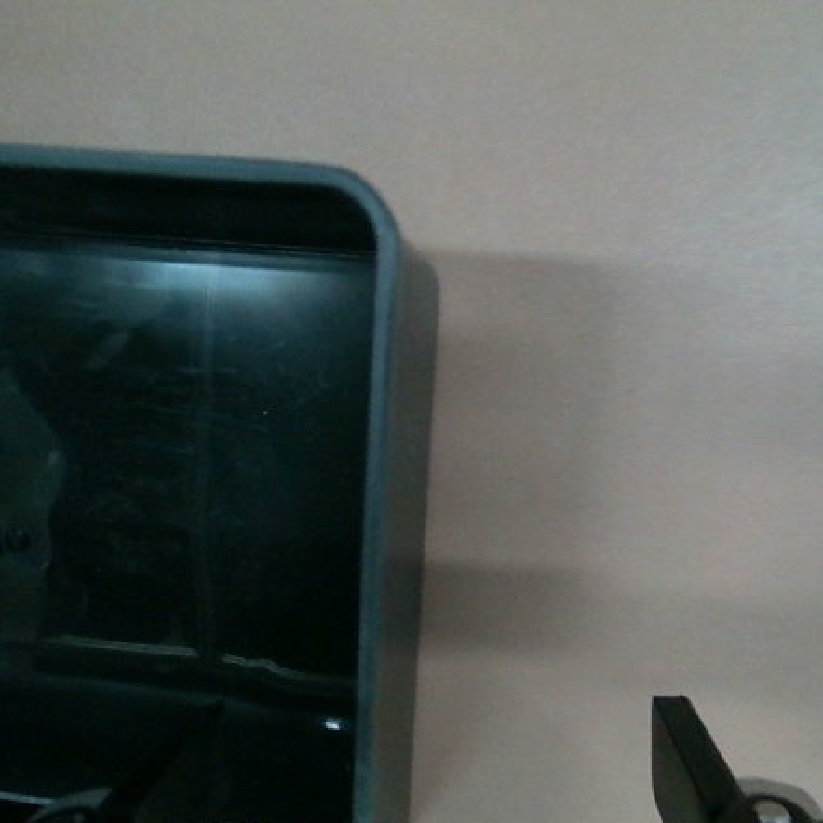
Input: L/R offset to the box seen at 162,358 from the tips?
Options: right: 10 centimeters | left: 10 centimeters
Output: left: 10 centimeters
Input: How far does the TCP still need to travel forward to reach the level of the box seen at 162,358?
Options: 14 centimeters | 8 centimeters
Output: 8 centimeters
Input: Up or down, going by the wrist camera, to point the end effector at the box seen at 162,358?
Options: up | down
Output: up
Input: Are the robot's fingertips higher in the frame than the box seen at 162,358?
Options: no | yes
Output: no
